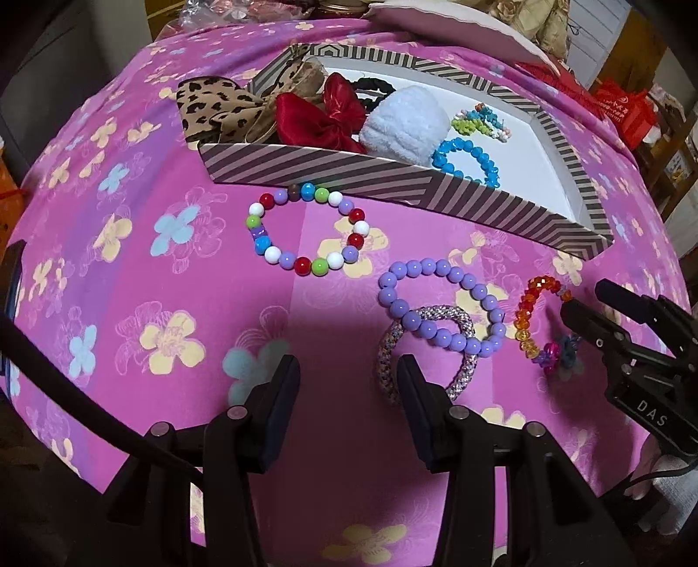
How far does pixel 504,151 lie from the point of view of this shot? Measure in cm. 21.3 centimetres
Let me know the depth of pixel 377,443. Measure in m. 0.117 metres
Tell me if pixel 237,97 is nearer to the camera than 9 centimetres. no
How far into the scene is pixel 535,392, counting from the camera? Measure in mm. 132 millimetres
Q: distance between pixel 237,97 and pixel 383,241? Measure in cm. 14.1 centimetres
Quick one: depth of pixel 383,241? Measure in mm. 158 millimetres
